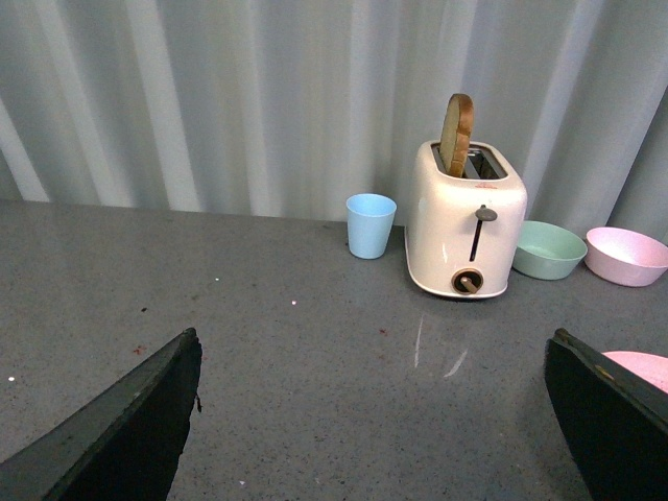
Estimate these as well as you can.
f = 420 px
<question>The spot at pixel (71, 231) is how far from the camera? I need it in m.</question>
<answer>0.726 m</answer>
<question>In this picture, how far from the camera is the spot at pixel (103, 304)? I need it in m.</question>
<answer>0.550 m</answer>
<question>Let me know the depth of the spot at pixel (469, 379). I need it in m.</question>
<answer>0.451 m</answer>
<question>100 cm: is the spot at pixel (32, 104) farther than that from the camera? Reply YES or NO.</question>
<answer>NO</answer>
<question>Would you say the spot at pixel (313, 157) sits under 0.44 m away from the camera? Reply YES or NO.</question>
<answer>NO</answer>
